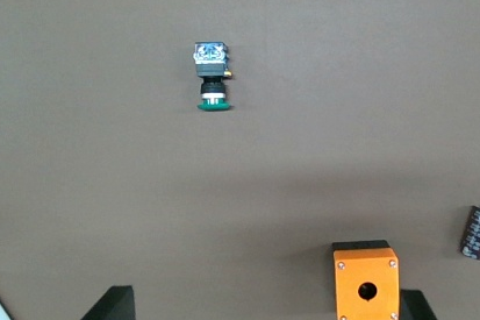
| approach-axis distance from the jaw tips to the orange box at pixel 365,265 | 337 millimeters. |
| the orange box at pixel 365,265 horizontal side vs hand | Right. |
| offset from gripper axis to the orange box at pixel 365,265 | Right: 88 millimeters / down: 128 millimeters. |
